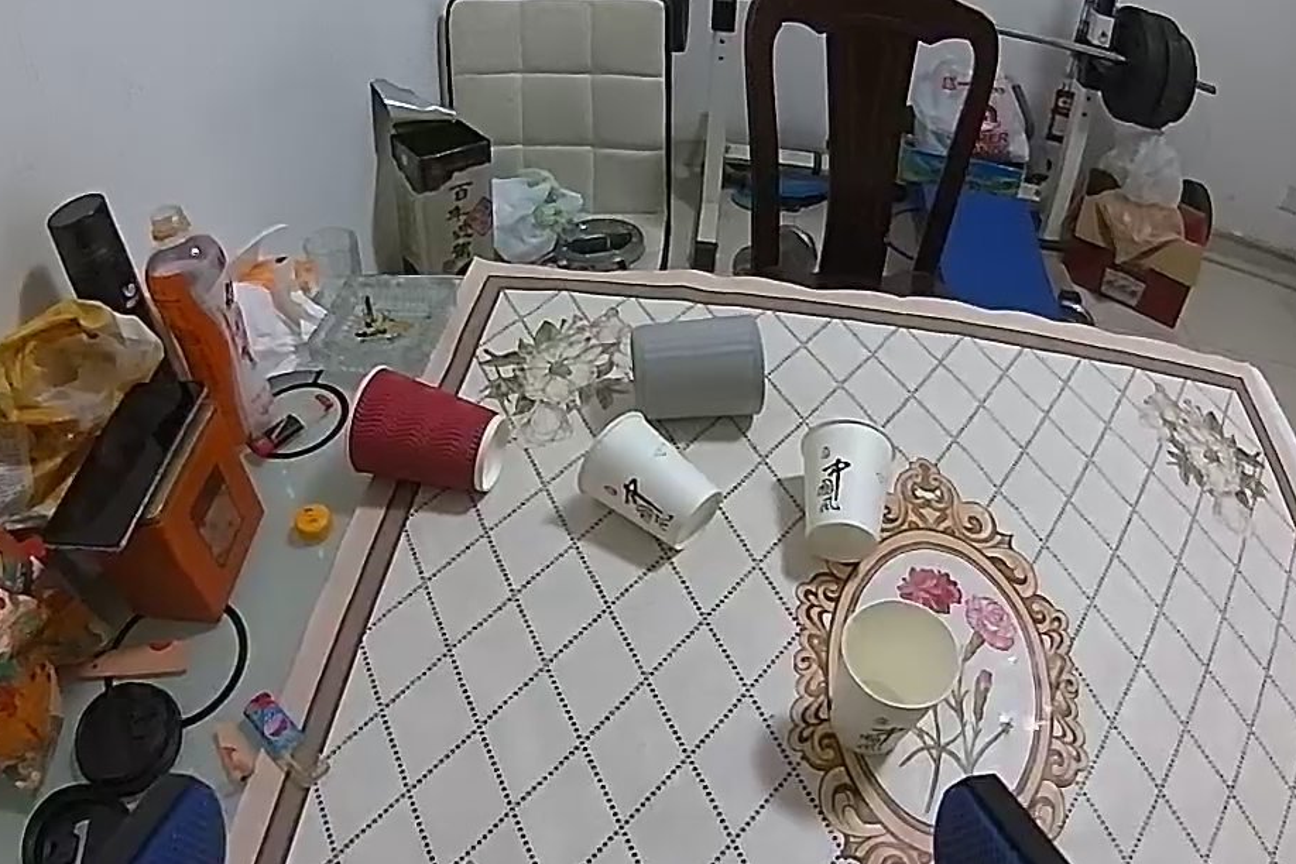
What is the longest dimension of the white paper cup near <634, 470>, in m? 0.10 m
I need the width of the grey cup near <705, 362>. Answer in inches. 4 in
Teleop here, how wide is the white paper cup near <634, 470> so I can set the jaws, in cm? 6 cm
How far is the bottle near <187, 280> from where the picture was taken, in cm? 60 cm
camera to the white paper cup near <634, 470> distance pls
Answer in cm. 61 cm
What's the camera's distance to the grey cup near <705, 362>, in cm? 67 cm
